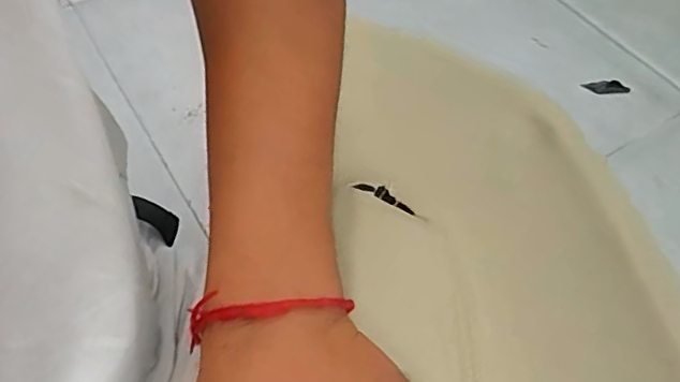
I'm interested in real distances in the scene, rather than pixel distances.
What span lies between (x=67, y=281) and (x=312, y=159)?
110mm

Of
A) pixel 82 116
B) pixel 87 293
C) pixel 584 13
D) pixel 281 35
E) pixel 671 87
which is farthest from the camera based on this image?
pixel 584 13

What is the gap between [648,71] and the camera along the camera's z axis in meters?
1.00

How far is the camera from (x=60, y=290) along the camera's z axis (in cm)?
23.1

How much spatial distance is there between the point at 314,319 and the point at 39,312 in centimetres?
10.5

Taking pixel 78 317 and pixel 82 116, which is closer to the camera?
pixel 82 116

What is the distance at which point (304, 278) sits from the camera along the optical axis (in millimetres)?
245

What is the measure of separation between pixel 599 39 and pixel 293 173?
955 millimetres

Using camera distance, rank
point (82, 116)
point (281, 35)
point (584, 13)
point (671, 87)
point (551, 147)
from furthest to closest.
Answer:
point (584, 13) → point (671, 87) → point (551, 147) → point (281, 35) → point (82, 116)

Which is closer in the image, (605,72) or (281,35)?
(281,35)

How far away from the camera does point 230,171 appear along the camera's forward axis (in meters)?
0.25

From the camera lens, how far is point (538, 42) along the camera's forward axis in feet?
3.56

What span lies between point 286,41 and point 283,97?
26 millimetres

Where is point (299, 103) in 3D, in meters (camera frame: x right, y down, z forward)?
(-0.018, -0.038, 0.266)

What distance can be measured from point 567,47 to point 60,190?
1017mm

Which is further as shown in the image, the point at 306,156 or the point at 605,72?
the point at 605,72

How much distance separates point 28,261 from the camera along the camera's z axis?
0.700 feet

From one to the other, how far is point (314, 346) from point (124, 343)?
0.09m

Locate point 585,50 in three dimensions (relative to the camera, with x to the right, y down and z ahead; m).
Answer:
(0.424, -0.242, 1.046)

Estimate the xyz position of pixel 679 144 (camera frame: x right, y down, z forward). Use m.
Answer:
(0.516, -0.071, 0.919)

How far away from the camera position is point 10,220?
0.20 meters

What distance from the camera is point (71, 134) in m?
0.21

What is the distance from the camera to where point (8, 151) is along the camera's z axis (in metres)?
0.19
